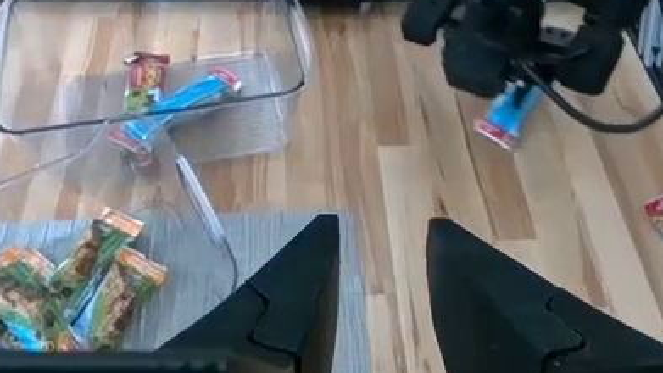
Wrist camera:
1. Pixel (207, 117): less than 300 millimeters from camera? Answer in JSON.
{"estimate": false}
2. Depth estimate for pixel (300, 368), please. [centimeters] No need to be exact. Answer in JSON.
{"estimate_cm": 6}
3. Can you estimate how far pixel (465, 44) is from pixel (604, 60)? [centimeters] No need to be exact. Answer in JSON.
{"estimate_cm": 11}
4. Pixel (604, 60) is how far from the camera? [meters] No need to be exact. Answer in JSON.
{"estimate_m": 0.44}
